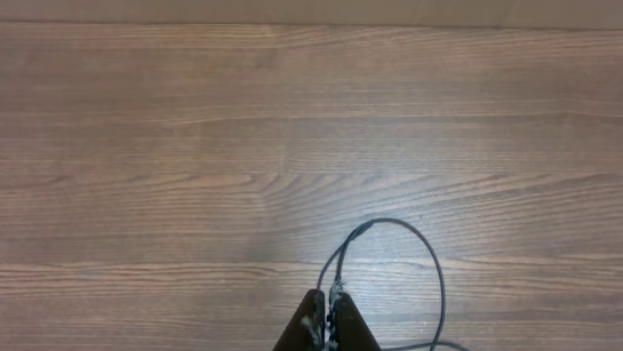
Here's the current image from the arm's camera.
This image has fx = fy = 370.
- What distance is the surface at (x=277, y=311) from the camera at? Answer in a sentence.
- The surface at (x=277, y=311) lies at roughly 49 cm from the camera.
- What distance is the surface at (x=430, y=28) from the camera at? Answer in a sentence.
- The surface at (x=430, y=28) lies at roughly 61 cm from the camera.
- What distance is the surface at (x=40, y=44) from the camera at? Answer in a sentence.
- The surface at (x=40, y=44) lies at roughly 60 cm from the camera.
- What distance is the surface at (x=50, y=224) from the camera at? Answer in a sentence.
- The surface at (x=50, y=224) lies at roughly 53 cm from the camera.
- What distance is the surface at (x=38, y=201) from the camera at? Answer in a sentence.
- The surface at (x=38, y=201) lies at roughly 53 cm from the camera.
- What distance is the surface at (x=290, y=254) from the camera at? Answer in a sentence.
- The surface at (x=290, y=254) lies at roughly 51 cm from the camera.
